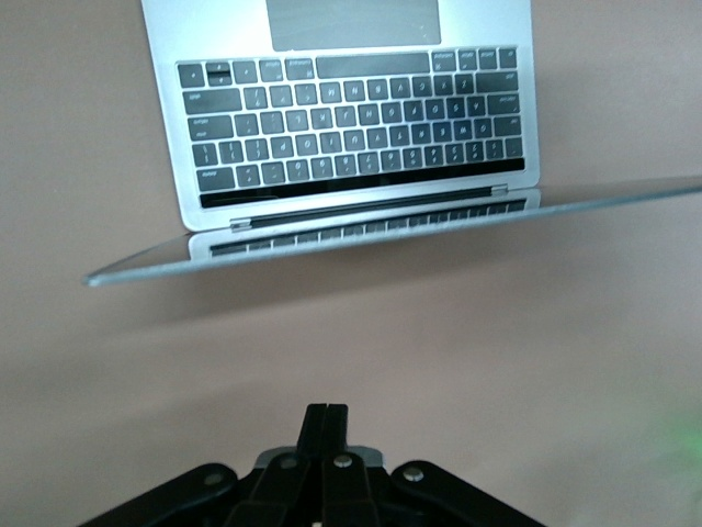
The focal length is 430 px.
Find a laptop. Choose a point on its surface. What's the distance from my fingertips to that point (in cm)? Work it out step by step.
Where the fingertips would meet: pixel (327, 429), depth ≈ 16.4 cm
Laptop: pixel (325, 110), depth ≈ 32.5 cm
Ahead = object depth - fingertip depth = 32.5 - 16.4 = 16.1 cm
Right of the fingertips ≈ -1.2 cm
Down from the fingertips ≈ -18.3 cm
Total distance = √(ahead² + right² + down²) = √(16.1² + (-1.2)² + (-18.3)²) = 24.4 cm
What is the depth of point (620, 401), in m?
0.438
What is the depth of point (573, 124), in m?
0.382
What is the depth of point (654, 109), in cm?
40.0
